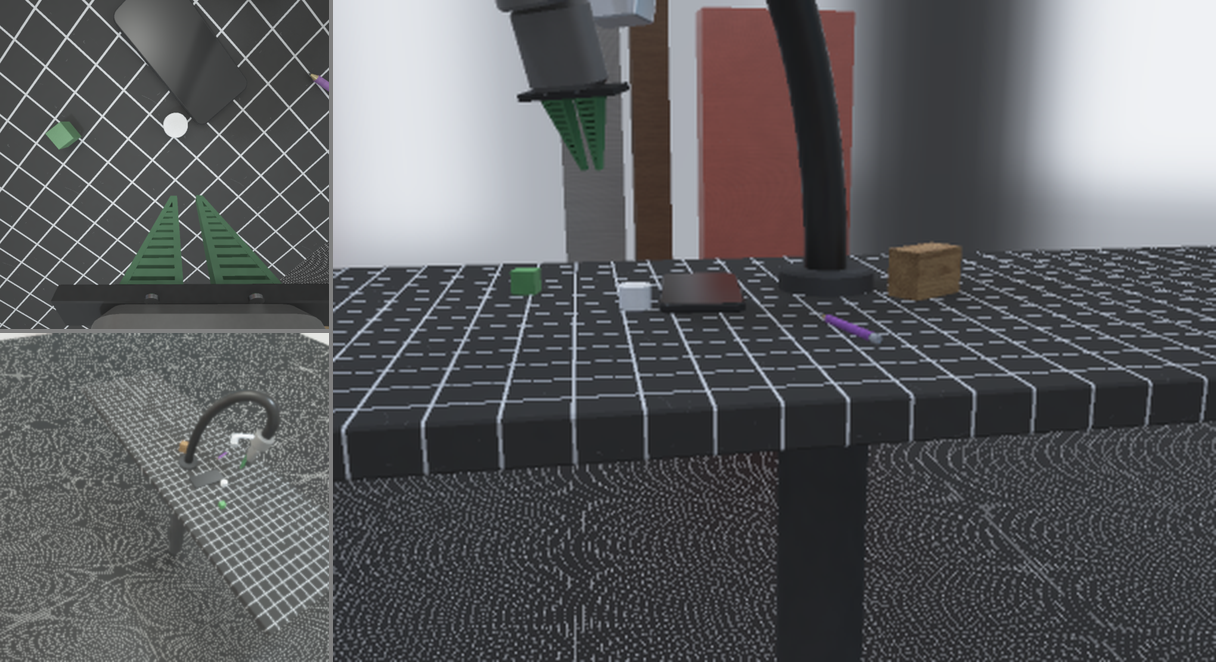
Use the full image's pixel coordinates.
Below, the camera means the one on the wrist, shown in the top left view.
Prompt: Give me the depth of the block at [63, 135]. Use mm. Just the number.
Response: 204

Prompt: What's the distance from my viewpoint to point [91, 139], in mm? Just the number.
Response: 227

Prompt: How far does the camera sit from the cylinder at [175, 125], in mm? Just the number.
Response: 205

Prompt: how far away is point [28, 256] from the camera in this shot
Use mm. Just the number.
Response: 264

